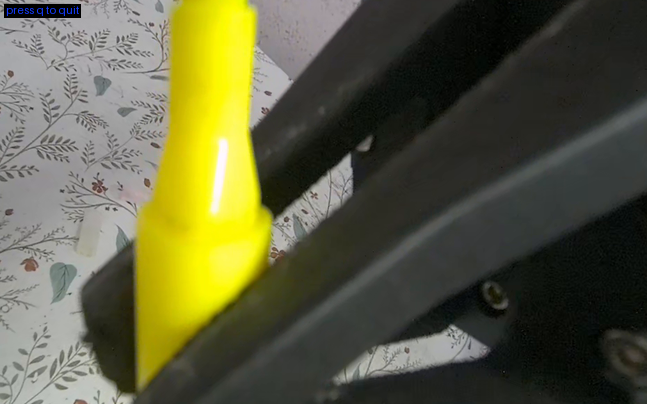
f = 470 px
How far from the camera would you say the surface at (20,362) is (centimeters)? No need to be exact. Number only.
27
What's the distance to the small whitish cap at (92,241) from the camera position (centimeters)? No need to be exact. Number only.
35
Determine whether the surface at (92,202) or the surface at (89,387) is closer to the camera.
surface at (89,387)
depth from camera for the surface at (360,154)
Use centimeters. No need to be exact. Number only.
10
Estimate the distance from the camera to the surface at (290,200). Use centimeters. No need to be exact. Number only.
8
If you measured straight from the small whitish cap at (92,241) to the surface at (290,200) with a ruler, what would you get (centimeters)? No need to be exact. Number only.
33
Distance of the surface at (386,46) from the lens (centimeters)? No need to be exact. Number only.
8
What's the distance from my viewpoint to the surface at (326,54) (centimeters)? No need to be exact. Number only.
8
